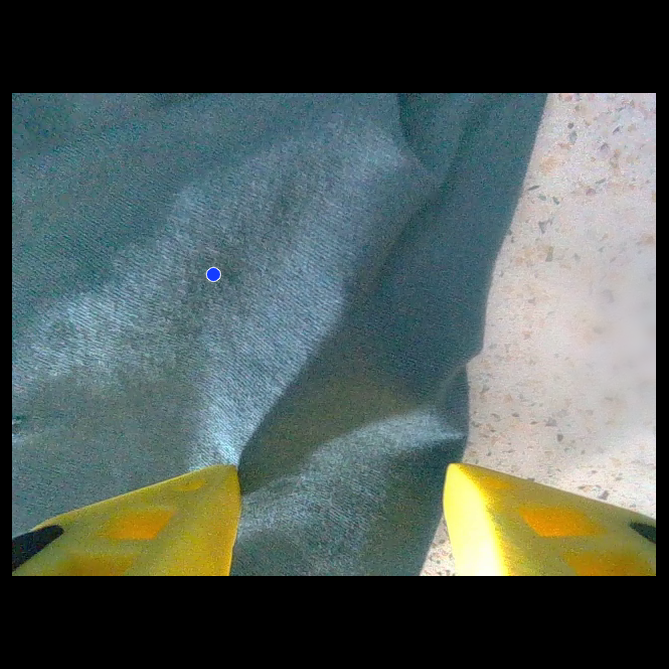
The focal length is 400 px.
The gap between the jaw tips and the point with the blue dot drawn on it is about 6 cm.
